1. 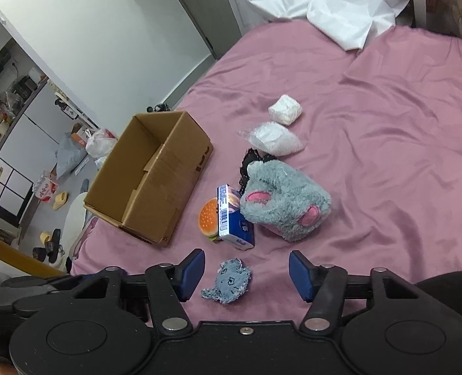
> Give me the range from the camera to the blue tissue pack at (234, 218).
About 28.1 cm.
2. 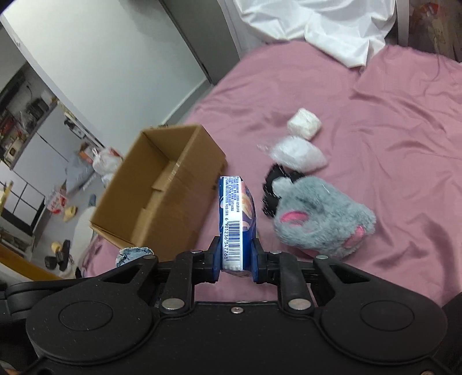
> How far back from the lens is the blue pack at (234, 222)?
About 13.4 cm.
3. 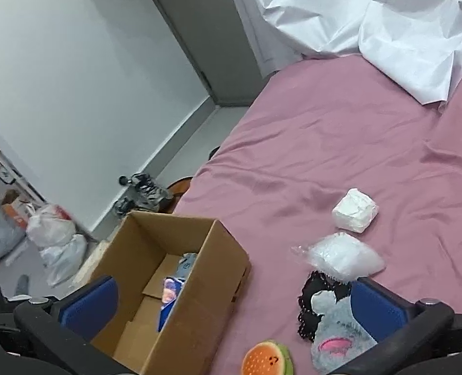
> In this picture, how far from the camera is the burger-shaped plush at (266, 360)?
About 31.5 cm.
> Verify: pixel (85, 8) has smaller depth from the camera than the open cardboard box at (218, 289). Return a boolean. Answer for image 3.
False
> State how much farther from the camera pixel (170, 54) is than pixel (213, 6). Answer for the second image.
About 32.3 cm.
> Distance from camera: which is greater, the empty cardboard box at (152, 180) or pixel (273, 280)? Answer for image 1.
The empty cardboard box at (152, 180).
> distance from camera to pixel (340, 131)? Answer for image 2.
About 29.2 cm.
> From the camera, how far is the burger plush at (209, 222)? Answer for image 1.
About 31.5 cm.
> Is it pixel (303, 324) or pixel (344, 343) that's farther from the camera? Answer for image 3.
Pixel (303, 324).
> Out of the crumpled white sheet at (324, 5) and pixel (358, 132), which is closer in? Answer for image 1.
Pixel (358, 132).
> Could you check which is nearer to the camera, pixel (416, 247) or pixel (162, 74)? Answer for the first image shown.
Pixel (416, 247).
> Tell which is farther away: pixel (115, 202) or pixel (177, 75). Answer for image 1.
Pixel (177, 75).
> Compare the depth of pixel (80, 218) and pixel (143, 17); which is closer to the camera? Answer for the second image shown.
Pixel (143, 17).
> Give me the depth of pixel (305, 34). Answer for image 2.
About 48.2 cm.
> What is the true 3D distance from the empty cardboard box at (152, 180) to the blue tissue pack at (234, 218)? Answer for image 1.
About 12.9 cm.
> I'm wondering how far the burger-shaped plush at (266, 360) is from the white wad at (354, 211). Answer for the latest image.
About 18.2 cm.
